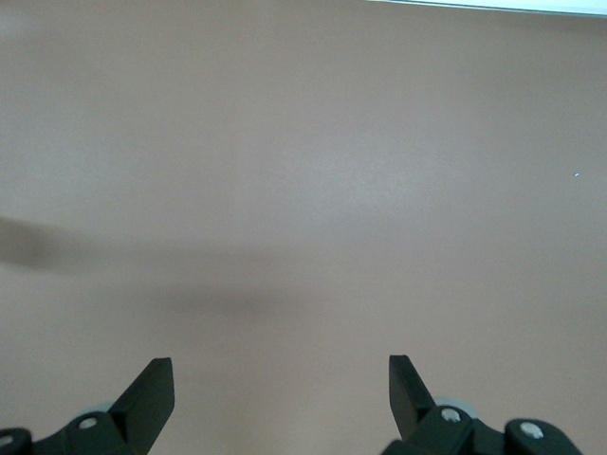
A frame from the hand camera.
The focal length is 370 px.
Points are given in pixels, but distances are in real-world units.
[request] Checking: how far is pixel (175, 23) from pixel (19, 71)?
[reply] The distance is about 27.8 centimetres.
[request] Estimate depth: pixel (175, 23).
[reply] Around 60.9 centimetres.
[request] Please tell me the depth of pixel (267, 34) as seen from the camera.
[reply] About 61.1 centimetres.
